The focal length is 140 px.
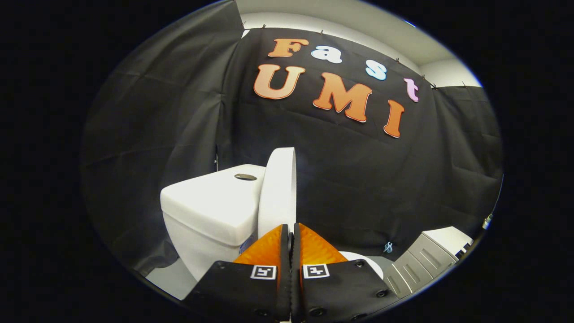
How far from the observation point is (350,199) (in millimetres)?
1055

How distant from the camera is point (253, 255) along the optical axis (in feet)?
0.273

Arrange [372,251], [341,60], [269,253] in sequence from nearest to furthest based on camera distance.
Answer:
[269,253] < [341,60] < [372,251]

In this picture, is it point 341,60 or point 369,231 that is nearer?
point 341,60

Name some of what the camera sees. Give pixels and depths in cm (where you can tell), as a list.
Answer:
- tank [210, 206]
- black cloth wall [350, 179]: 102.9 cm
- round flush button [245, 176]

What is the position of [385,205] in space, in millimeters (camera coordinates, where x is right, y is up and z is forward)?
(826, -412, 1017)

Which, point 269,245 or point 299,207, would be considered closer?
point 269,245

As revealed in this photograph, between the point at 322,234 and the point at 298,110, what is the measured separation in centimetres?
121.1

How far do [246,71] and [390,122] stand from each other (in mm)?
1328

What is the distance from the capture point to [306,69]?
35.84 inches

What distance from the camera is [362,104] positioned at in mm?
910

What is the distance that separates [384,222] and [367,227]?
0.185 m

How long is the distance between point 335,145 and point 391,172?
0.550m

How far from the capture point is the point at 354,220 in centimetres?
107.8

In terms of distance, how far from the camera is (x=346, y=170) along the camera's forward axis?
3.348 feet

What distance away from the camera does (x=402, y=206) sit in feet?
3.252

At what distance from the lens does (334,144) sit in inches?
39.38

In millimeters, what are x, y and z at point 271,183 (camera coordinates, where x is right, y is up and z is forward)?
(-26, -29, 182)
